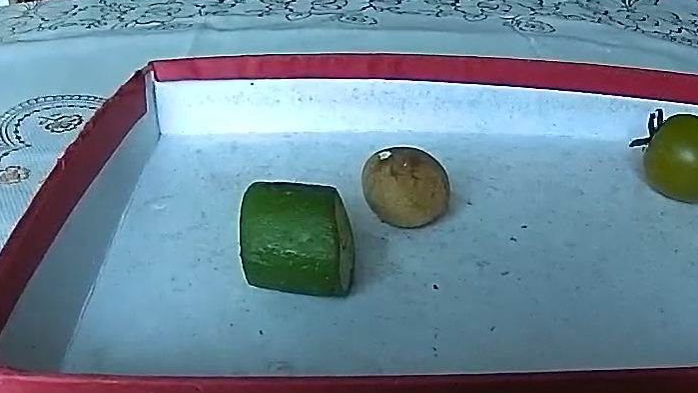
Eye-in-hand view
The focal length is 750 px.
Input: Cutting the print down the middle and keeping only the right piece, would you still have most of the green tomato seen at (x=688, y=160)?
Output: yes
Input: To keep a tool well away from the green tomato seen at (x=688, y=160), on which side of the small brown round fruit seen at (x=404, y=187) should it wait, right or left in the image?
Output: left
